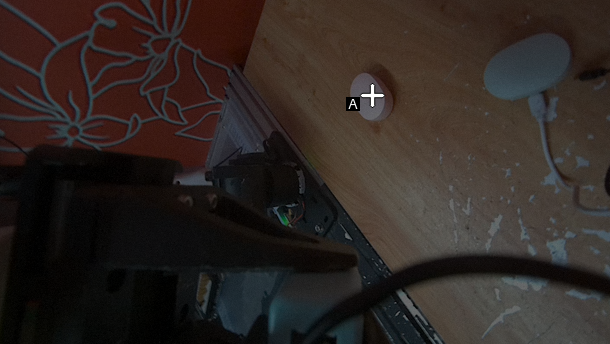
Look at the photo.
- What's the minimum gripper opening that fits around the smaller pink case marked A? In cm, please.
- 4.5 cm
